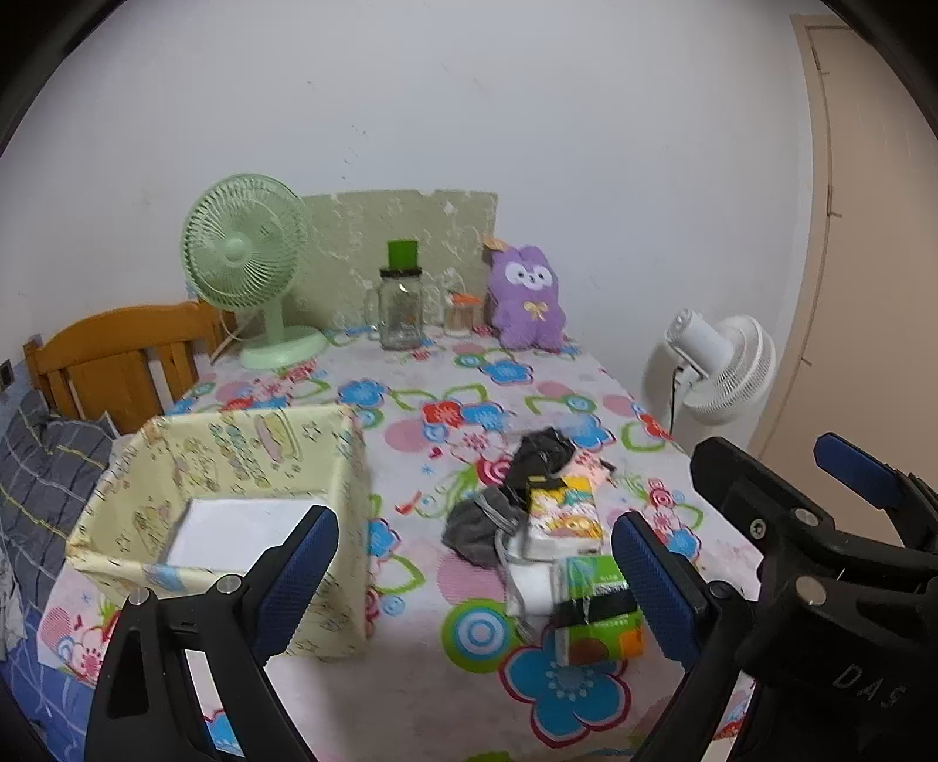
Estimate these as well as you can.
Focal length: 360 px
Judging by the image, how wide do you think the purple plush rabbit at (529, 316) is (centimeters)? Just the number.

12.0

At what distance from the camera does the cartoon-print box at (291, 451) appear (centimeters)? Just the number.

26.6

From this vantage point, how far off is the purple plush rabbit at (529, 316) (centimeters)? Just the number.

62.1

